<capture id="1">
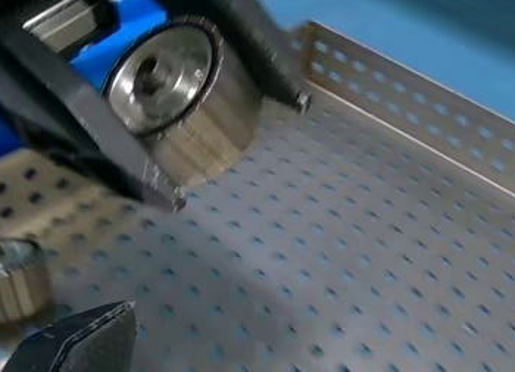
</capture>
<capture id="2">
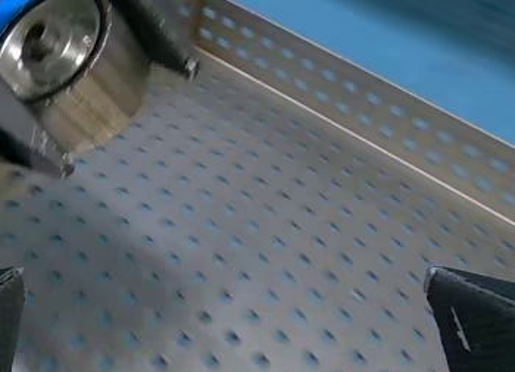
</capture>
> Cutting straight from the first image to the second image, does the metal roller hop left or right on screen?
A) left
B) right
A
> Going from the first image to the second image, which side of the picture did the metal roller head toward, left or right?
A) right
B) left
B
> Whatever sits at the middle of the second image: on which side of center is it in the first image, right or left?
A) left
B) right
B
